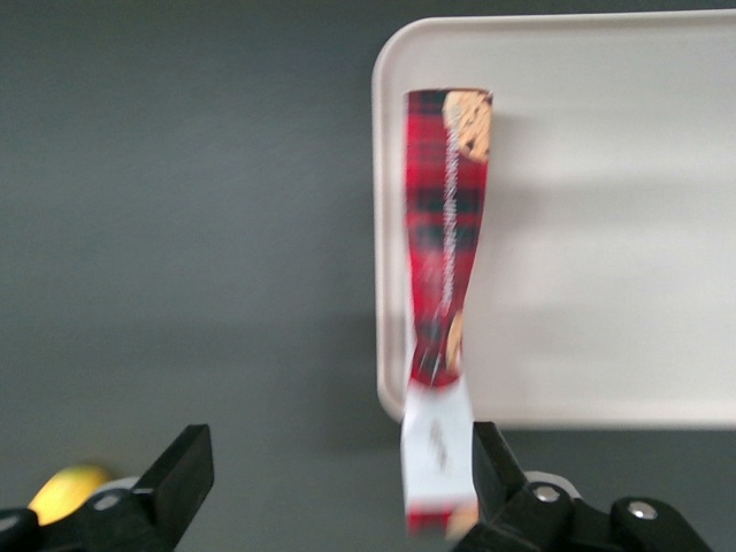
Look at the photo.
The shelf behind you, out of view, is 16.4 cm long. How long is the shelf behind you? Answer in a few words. 16.4 cm
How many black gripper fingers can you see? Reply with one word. Two
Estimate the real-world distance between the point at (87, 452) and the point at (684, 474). 17.9 inches.
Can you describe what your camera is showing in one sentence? A red plaid package with cookie pictures and a white section lies over the edge of a cream tray on a dark grey surface, with black gripper fingers and part of a yellow object at the bottom.
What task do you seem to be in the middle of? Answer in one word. Placing
